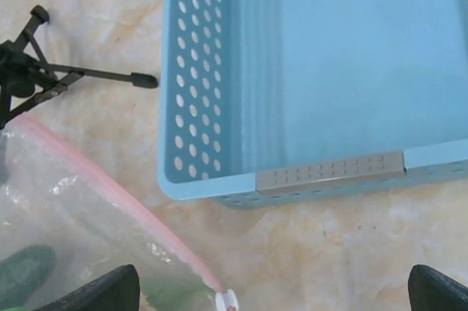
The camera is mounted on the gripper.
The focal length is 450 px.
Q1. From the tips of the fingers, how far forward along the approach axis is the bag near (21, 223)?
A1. roughly 14 centimetres

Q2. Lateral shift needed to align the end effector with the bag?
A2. left 21 centimetres

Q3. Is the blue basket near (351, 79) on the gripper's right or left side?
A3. right

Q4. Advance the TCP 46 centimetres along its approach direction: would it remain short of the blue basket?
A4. no

